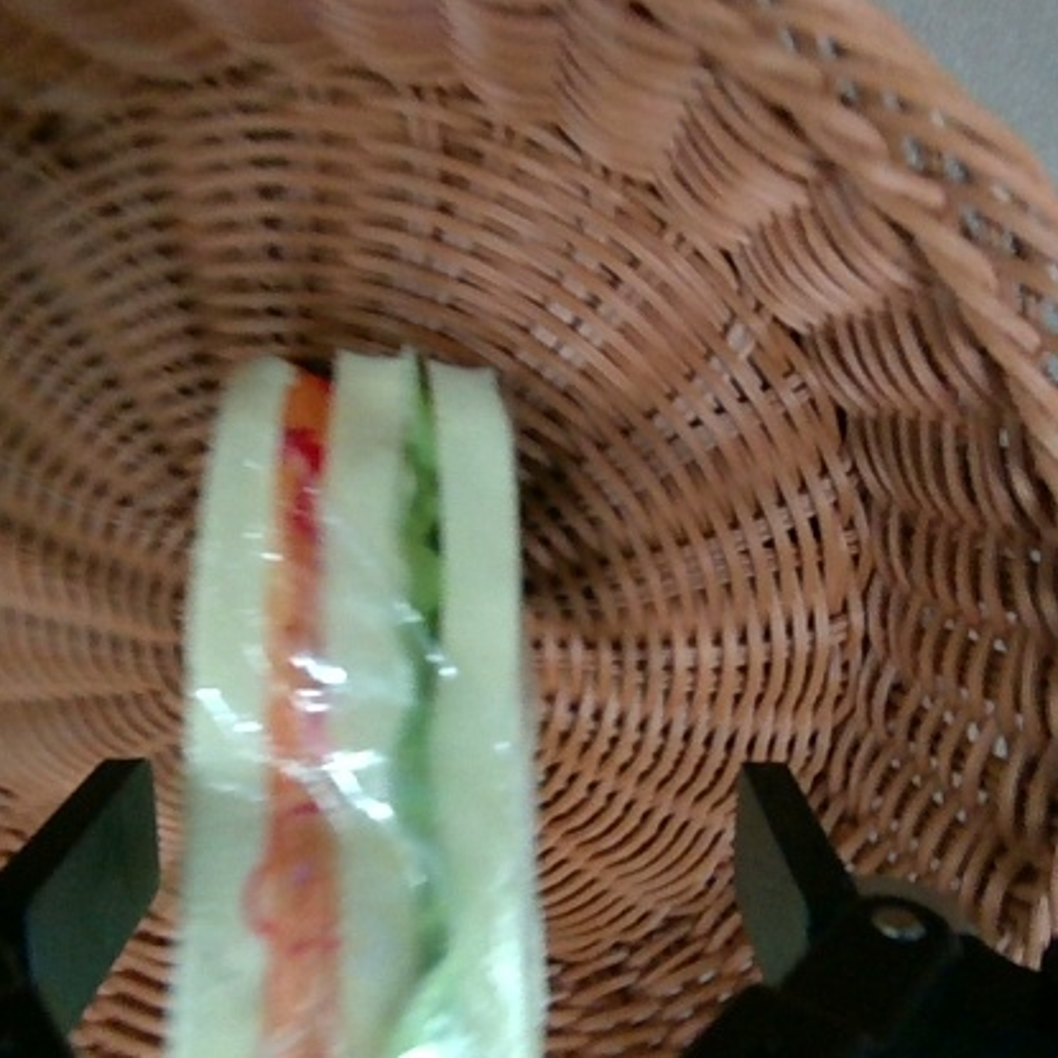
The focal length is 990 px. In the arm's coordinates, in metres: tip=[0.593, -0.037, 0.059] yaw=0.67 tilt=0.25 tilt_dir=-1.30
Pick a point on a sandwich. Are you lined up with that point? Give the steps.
Sandwich: at (358, 885)
Going straight down, the gripper lands at: (453, 776)
Error right in the image ≈ -0.010 m
Error up in the image ≈ 0.002 m
Image right, in the arm's axes = (cos(yaw), sin(yaw)) = (cos(0.67), sin(0.67)) = (0.784, 0.621)
Image up, in the arm's axes = (-sin(yaw), cos(yaw)) = (-0.621, 0.784)
Move = error right × image right + error up × image up = -0.010 × (0.784, 0.621) + 0.002 × (-0.621, 0.784) = (-0.009, -0.005) m
New position = tip + move = (0.593, -0.037) + (-0.009, -0.005) = (0.584, -0.042) m
Length of the move = √((-0.009)² + (-0.005)²) = 0.010 m
Lined up (within 0.02 m)? 0.010 < 0.02, so yes
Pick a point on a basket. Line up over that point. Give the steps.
Basket: at (87, 121)
Going straight down, the gripper lands at: (453, 776)
Error right in the image ≈ -0.067 m
Error up in the image ≈ 0.100 m
Image right, in the arm's axes = (cos(yaw), sin(yaw)) = (cos(0.67), sin(0.67)) = (0.784, 0.621)
Image up, in the arm's axes = (-sin(yaw), cos(yaw)) = (-0.621, 0.784)
Move = error right × image right + error up × image up = -0.067 × (0.784, 0.621) + 0.100 × (-0.621, 0.784) = (-0.115, 0.037) m
New position = tip + move = (0.593, -0.037) + (-0.115, 0.037) = (0.478, 0.000) m
Length of the move = √((-0.115)² + 0.037²) = 0.121 m
Lined up already (within 0.02 m)? 0.121 ≥ 0.02, so no
